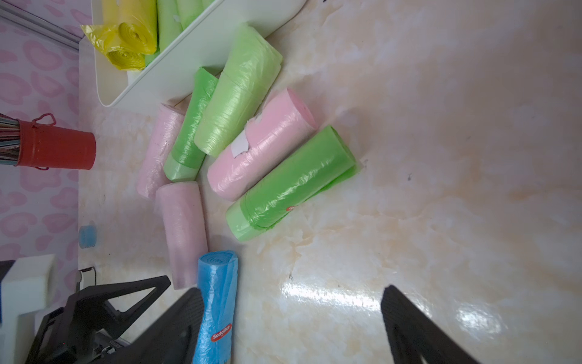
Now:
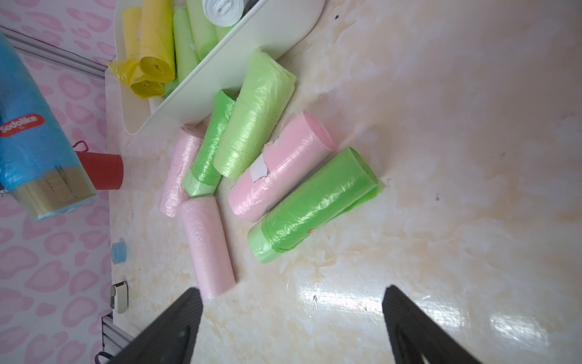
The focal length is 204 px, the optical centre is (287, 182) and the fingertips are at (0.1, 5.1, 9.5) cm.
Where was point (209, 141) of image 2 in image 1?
[191, 119]
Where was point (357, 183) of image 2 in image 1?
[336, 159]
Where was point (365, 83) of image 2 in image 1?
[348, 66]
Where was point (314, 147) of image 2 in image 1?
[296, 123]
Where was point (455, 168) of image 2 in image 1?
[427, 150]
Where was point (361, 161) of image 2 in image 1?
[341, 141]
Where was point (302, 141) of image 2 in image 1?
[285, 116]
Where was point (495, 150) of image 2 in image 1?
[462, 134]
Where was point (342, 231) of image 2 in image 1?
[320, 211]
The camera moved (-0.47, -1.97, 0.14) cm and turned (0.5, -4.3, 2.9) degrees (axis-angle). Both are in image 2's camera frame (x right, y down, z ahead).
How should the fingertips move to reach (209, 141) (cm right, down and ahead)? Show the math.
Match in image 1: (191, 119)
Lens distortion: small, but non-square pixels can throw off triangulation
Depth by eye: about 27.7 cm
Right of the camera: about -10.6 cm
Down from the camera: about -5.2 cm
From the fingertips = (right, down, depth) - fingertips = (-10.6, -5.2, 27.7) - (0.1, 5.1, 9.5) = (-10.7, -10.3, 18.2) cm
Is that point where the fingertips would close? no
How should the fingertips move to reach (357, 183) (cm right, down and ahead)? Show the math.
Match in image 1: (336, 159)
Lens distortion: small, but non-square pixels can throw off triangulation
Depth by eye: about 16.9 cm
Right of the camera = (x - centre x) * depth / focal length = (357 - 287) * 16.9 / 204 = 5.8 cm
Down from the camera = (y - centre y) * depth / focal length = (183 - 182) * 16.9 / 204 = 0.1 cm
From the fingertips = (right, down, depth) - fingertips = (5.8, 0.1, 16.9) - (0.1, 5.1, 9.5) = (5.7, -5.0, 7.4) cm
Is that point where the fingertips would close? no
